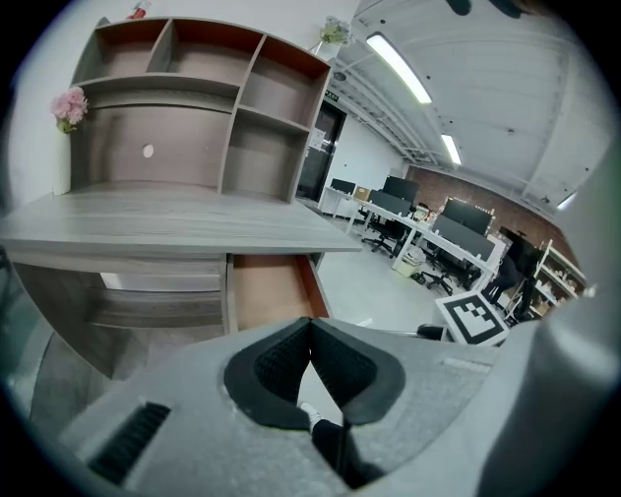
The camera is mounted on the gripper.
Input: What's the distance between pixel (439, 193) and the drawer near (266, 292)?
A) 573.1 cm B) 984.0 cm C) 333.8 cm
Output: A
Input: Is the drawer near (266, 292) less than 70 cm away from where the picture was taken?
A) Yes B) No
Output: A
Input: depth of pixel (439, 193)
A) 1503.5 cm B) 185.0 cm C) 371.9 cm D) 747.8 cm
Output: C
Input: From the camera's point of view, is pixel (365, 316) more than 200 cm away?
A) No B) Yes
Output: A
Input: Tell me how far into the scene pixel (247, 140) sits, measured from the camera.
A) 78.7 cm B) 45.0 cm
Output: B
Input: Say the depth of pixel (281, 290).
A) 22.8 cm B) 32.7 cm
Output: B
